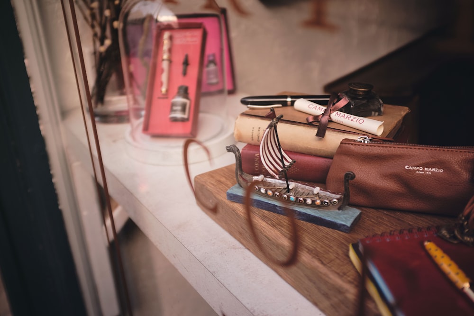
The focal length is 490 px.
Operator: How wide do my fingers need to spread to hold the black fountain pen? Reply in plain English.
Robot: 0.6 in or so.
Operator: Is the breadth of the glass ink bottle at column 362, row 100 smaller than 4 in?
Robot: Yes.
Operator: Estimate the actual length of the book with beige cover at column 307, row 132. Reply in plain English.
Robot: close to 8.0 in
